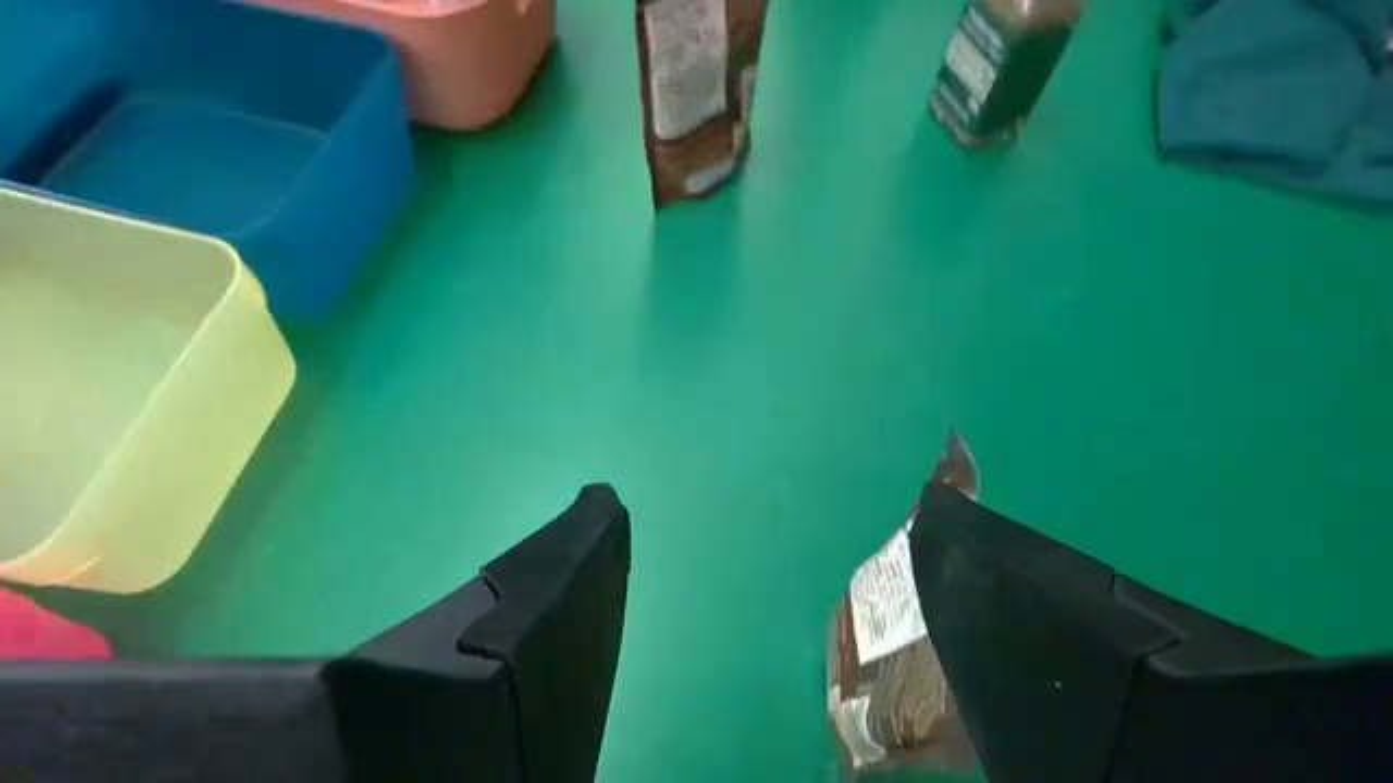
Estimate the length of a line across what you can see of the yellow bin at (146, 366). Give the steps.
True size ~ 13.1 cm
Edges: (148, 225), (148, 586)
Apparent size = 586 - 225 = 361 px
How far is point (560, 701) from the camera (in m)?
0.070
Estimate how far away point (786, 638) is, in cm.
26.4
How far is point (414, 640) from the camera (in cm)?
6.0
